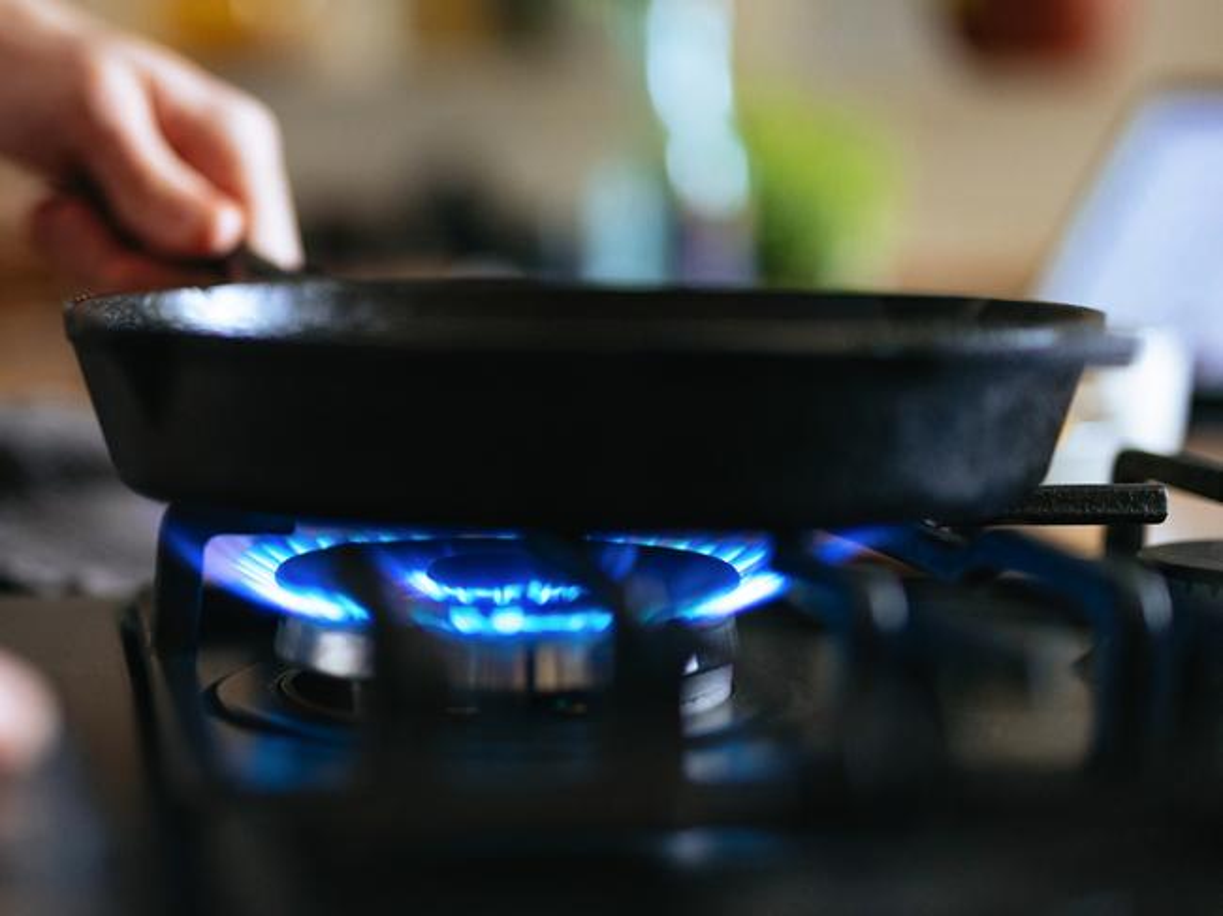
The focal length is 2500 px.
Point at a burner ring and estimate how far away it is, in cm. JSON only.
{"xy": [516, 663], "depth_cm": 64.3}
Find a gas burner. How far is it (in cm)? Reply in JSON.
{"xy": [497, 604], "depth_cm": 65.8}
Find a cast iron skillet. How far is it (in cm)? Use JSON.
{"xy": [580, 399], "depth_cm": 57.9}
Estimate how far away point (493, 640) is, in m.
0.64
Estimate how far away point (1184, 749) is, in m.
0.63
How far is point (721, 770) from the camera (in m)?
0.61
